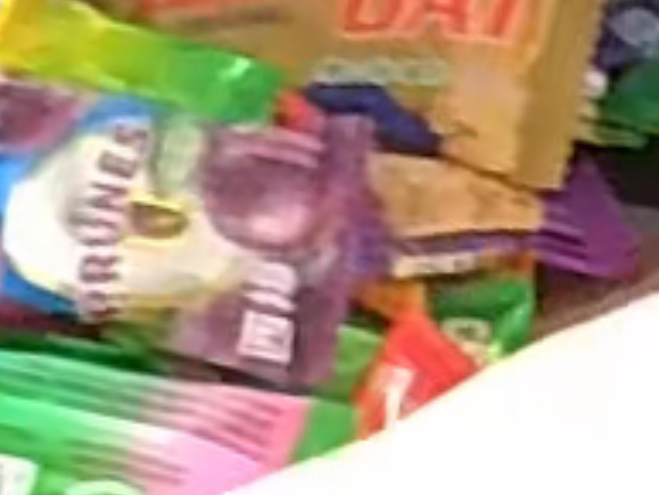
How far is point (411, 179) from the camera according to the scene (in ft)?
1.066

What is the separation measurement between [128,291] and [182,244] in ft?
0.036

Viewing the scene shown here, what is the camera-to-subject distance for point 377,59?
331mm

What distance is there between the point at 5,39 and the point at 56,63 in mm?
11

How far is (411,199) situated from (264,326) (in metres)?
0.036

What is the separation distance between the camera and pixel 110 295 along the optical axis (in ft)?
0.986

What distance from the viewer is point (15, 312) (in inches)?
11.88

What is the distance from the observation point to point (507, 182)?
1.090ft

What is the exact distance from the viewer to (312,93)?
330mm

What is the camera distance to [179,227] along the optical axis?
303 mm

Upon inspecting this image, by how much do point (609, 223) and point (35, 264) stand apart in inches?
4.05

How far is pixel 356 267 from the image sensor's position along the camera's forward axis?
31.1 centimetres

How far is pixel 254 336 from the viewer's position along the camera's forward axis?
0.303 metres

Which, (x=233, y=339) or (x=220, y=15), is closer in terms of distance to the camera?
(x=233, y=339)

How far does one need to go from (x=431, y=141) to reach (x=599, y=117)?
0.035 m

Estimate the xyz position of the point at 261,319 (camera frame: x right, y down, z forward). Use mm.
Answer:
(-11, 11, 303)

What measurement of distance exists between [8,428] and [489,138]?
0.316ft

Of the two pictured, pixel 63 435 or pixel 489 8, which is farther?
pixel 489 8

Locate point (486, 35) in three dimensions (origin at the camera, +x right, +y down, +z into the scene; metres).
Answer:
(0.027, -0.036, 0.333)

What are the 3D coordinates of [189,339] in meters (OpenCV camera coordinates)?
(-0.021, 0.014, 0.302)
